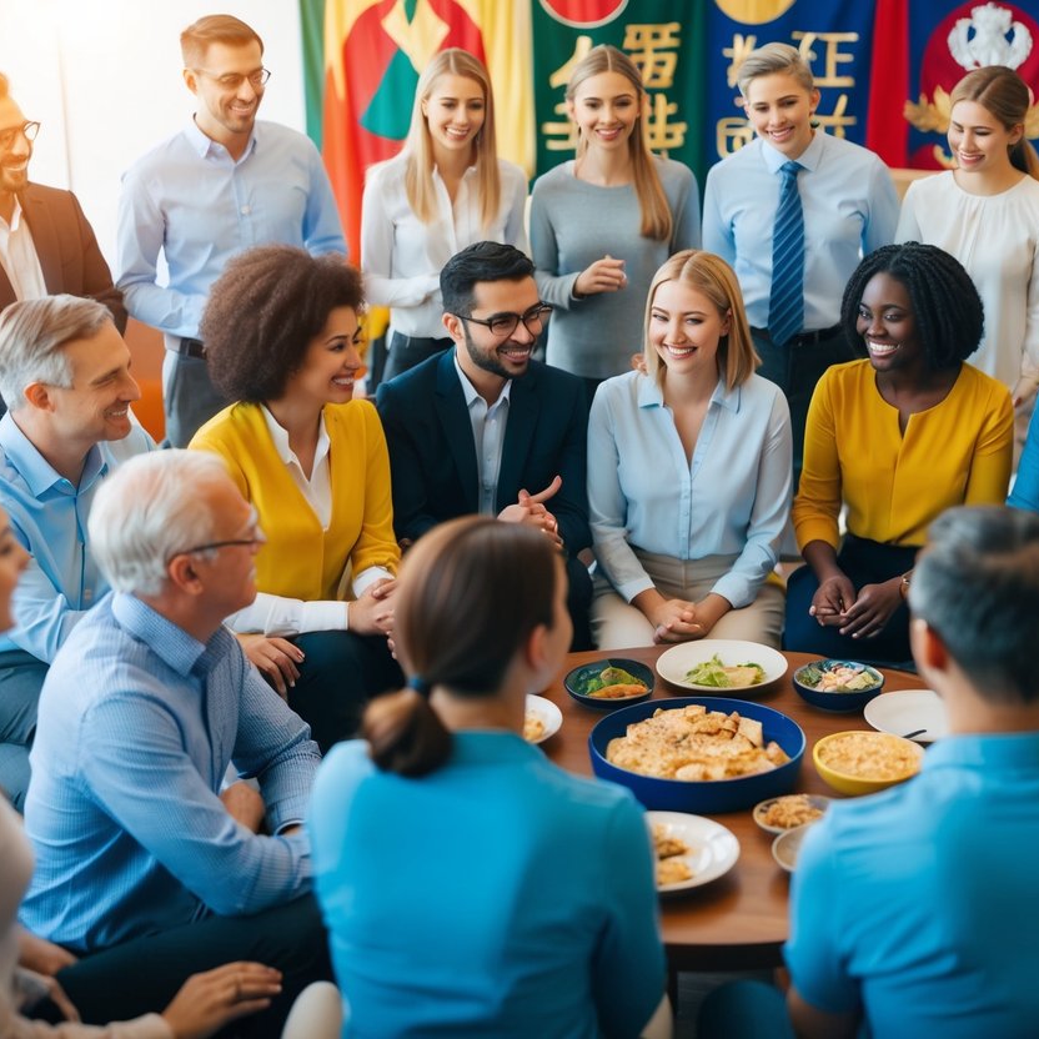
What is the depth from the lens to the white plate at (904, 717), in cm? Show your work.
Edge pixels: (863, 715), (946, 716)
Actual span across the view ~ 15.3 cm
Apparent span = sqrt((946 - 863)**2 + (716 - 715)**2) = 83 px
Focal length ~ 1350 px
Depth = focal length * actual span / apparent span = 1350 * 15.3 / 83 = 248.9 cm
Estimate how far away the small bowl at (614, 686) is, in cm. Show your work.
Edge pixels: (564, 683), (654, 683)
Actual span across the view ~ 17.6 cm
Apparent span = 654 - 564 = 90 px
Depth = focal length * actual span / apparent span = 1350 * 17.6 / 90 = 264.0 cm
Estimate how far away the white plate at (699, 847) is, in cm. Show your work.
Edge pixels: (654, 852), (740, 852)
Actual span across the view ~ 12.8 cm
Apparent span = 740 - 654 = 86 px
Depth = focal length * actual span / apparent span = 1350 * 12.8 / 86 = 200.9 cm
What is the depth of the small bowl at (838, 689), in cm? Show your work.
Edge pixels: (792, 681), (881, 690)
Actual span across the view ~ 16.9 cm
Apparent span = sqrt((881 - 792)**2 + (690 - 681)**2) = 89 px
Depth = focal length * actual span / apparent span = 1350 * 16.9 / 89 = 256.3 cm
